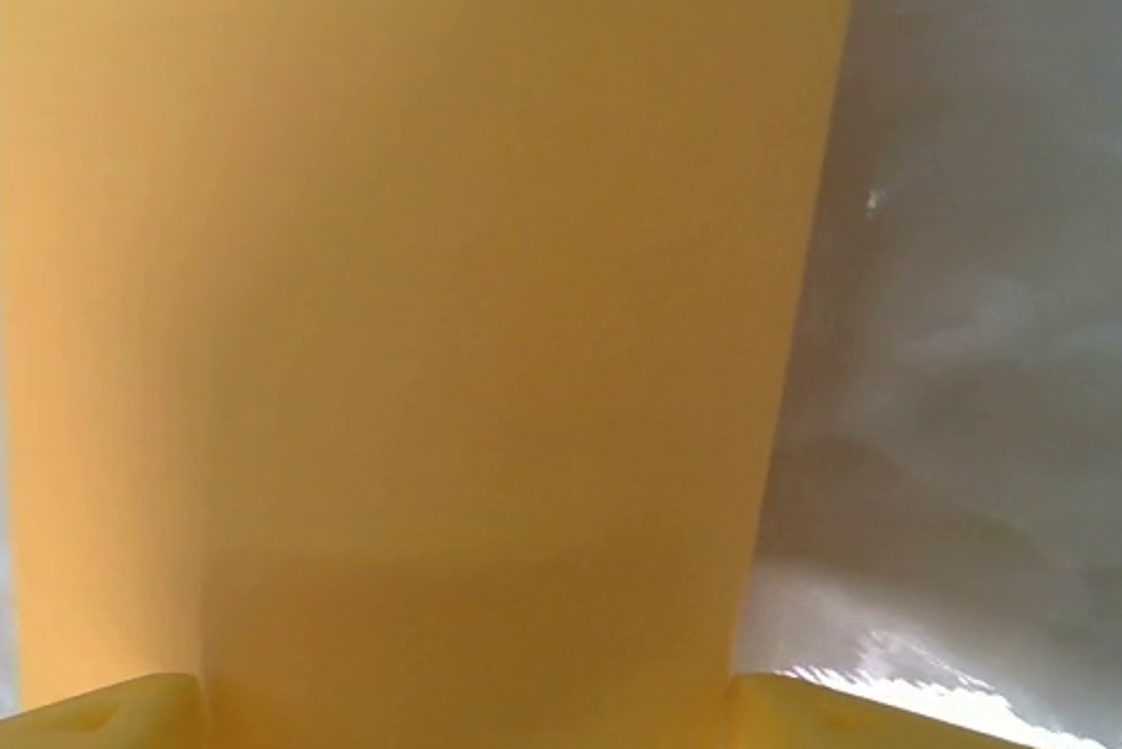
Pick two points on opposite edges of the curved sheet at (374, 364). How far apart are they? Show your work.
Actual size ≈ 8.6 cm
Endpoints: (5, 364), (784, 364)
Size in the image = 784 - 5 = 779 px
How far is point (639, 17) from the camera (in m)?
0.079
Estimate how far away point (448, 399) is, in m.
0.090
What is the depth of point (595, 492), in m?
0.091
